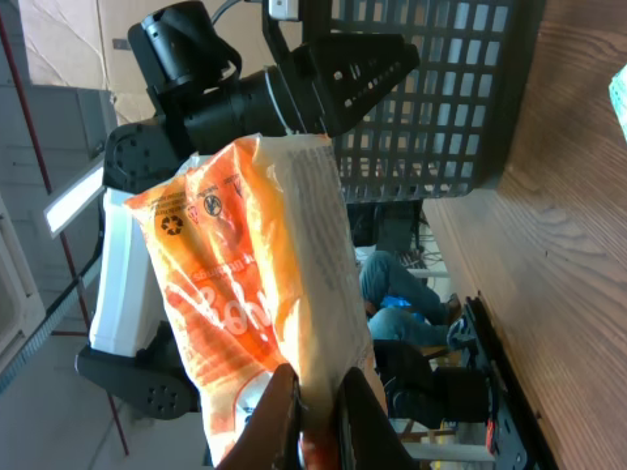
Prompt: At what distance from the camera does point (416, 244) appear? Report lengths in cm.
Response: 380 centimetres.

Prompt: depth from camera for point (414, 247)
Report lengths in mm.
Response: 3795 millimetres.

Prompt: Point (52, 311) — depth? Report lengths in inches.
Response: 113 inches.

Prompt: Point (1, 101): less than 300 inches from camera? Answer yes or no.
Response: Yes.

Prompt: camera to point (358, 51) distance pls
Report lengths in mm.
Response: 309 millimetres.

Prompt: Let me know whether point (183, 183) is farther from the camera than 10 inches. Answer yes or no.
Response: No.

